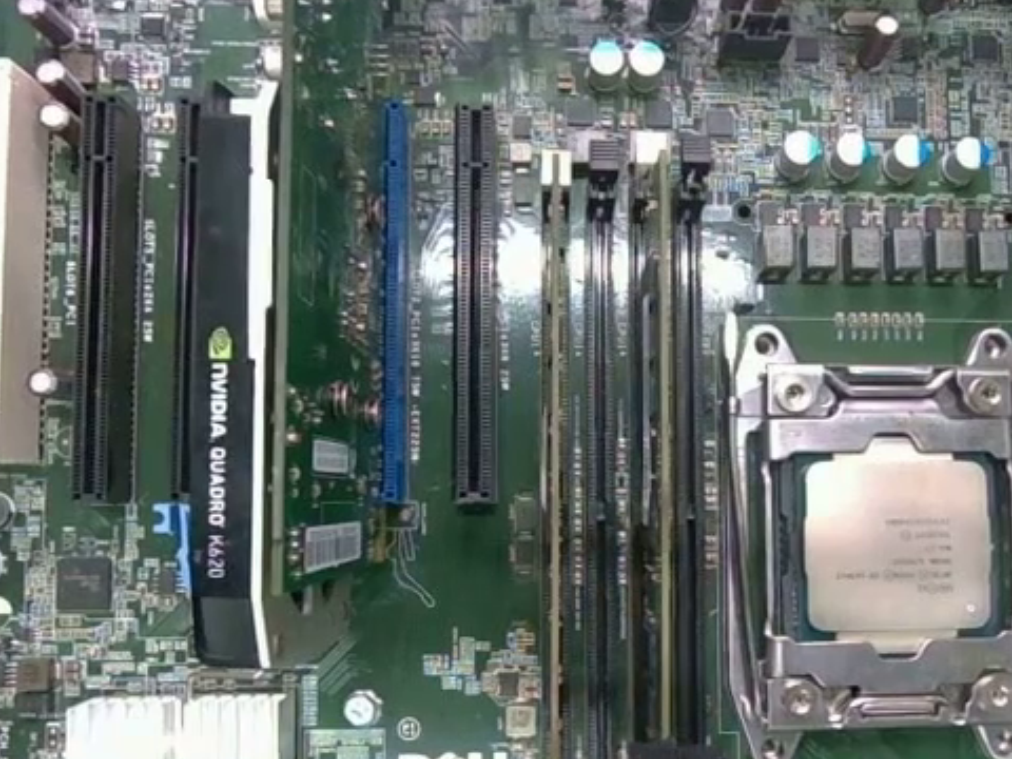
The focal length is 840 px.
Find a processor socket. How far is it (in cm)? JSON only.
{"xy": [899, 545], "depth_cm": 18.9}
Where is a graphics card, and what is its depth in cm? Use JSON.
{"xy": [228, 365], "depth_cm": 12.1}
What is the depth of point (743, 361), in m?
0.196
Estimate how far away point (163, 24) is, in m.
0.192
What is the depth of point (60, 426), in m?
0.185
